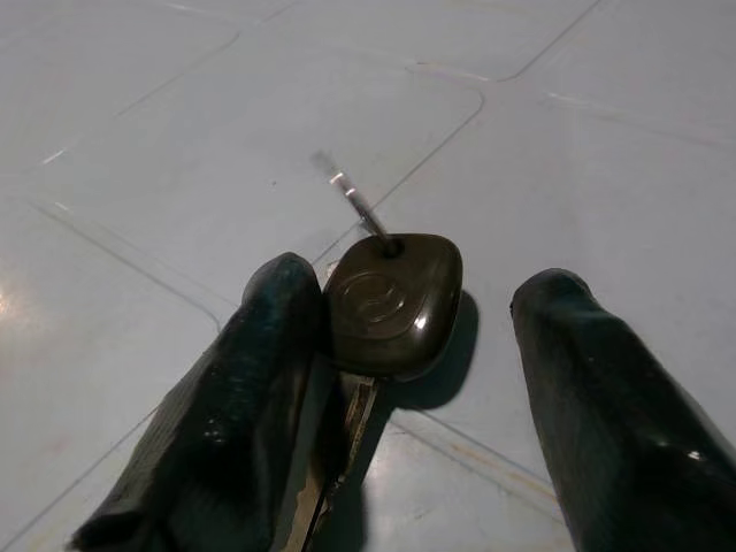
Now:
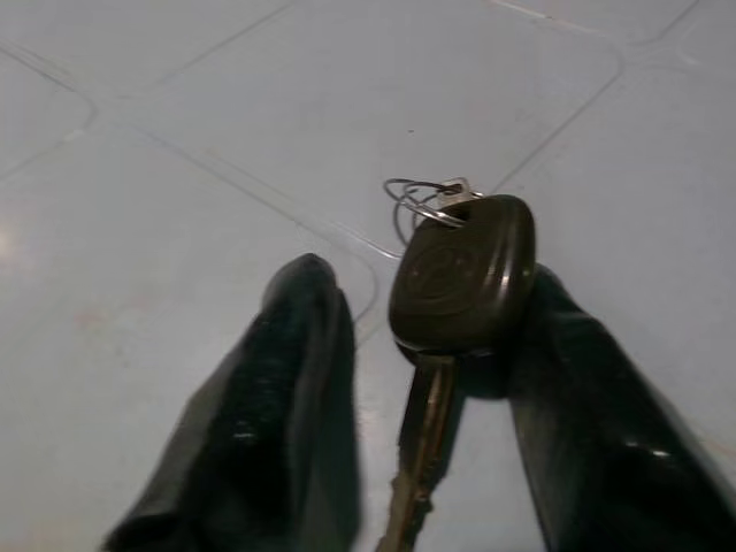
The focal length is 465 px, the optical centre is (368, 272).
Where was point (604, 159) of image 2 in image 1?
[450, 196]
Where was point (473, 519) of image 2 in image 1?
out of view
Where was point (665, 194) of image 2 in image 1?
[503, 226]
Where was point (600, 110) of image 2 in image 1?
[454, 148]
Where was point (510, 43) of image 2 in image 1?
[379, 90]
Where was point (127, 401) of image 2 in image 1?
out of view
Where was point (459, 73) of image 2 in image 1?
[327, 123]
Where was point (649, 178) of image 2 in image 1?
[490, 211]
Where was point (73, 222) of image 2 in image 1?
out of view
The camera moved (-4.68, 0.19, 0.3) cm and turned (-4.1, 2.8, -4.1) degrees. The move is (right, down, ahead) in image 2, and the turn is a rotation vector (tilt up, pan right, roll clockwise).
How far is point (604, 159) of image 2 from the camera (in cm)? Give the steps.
Match in image 1: (450, 196)
Lens distortion: small
Corrected for the turn = (450, 196) rotated by (4.1, -2.8, 4.1) degrees = (434, 167)
Shift in x = 434 − 604 = -170 px
Pixels from centre = 434 − 368 = 66 px
Depth = (focal length × move right − pixels from centre × move ahead) ÷ shift = (465 × (-4.68) − 66 × 0.3) ÷ (-170) = (-2176.2 − 19.8) ÷ (-170) = -2196 ÷ (-170) = 12.9 cm
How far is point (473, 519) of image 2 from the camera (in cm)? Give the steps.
Match in image 1: out of view, so can't triangulate
Estimated depth ≈ 8.0 cm
